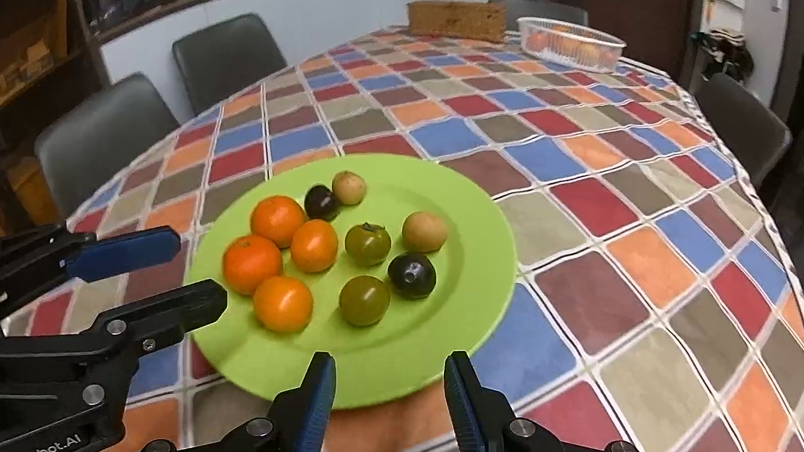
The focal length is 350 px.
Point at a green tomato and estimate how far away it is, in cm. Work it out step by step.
Location: (367, 242)
Opposite edges: (352, 257), (384, 229)
Size in pixels = √((384 − 352)² + (257 − 229)²) = 43 px
Physical size ≈ 2.7 cm
Depth = focal length × physical size ÷ size in pixels = 350 × 2.7 ÷ 43 = 22.0 cm
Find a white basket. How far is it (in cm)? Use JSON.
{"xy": [570, 44], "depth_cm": 56.8}
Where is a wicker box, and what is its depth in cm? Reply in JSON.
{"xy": [481, 21], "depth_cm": 70.9}
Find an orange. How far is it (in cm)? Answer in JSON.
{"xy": [253, 258], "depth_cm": 20.4}
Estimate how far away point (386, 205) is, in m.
0.272
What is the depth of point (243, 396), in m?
0.178
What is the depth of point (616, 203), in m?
0.271
